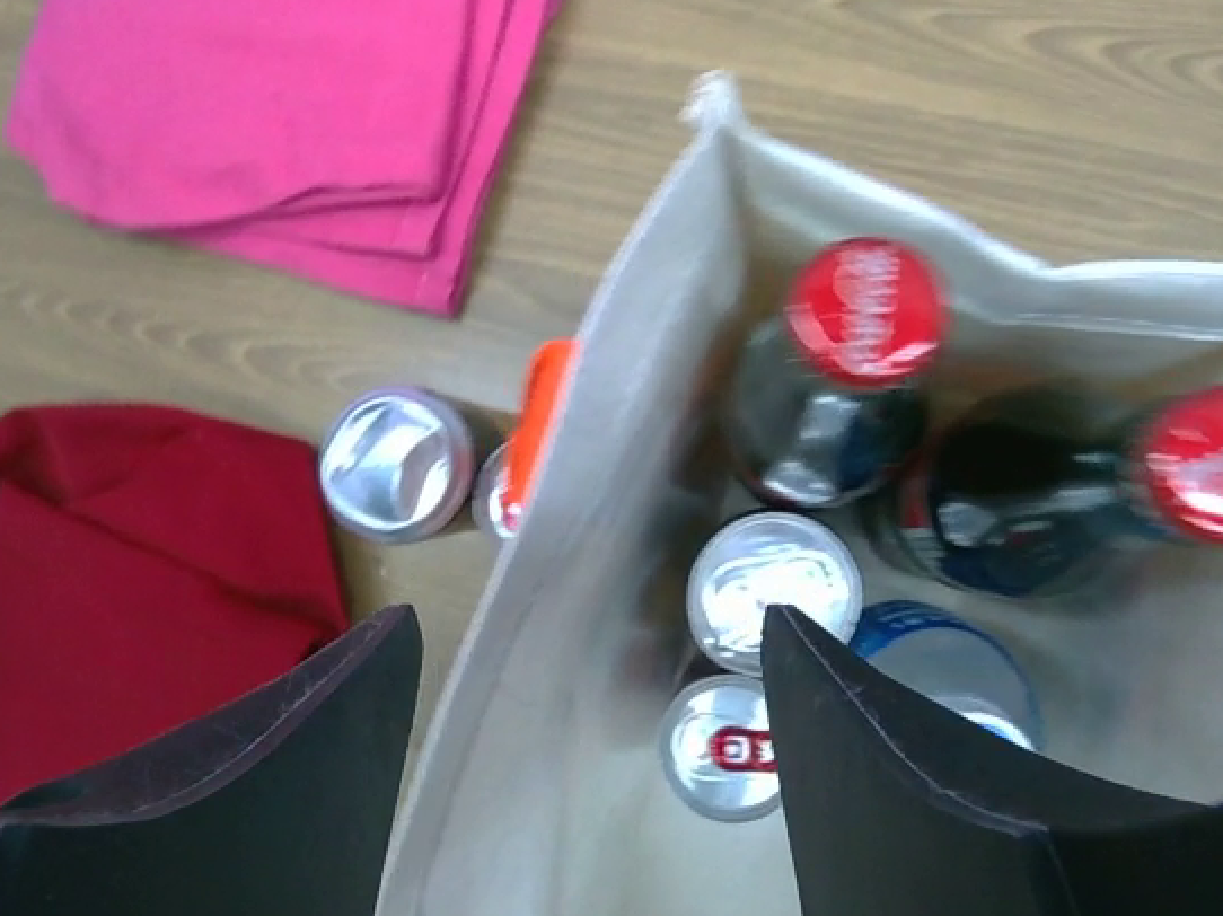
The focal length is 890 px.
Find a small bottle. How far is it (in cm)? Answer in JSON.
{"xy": [829, 459], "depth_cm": 23.3}
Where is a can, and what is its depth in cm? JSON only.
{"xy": [718, 761], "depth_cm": 30.3}
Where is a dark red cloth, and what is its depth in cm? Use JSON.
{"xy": [127, 565], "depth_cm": 44.8}
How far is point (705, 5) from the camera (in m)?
0.445
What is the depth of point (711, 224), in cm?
20.1
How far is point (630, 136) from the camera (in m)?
0.449
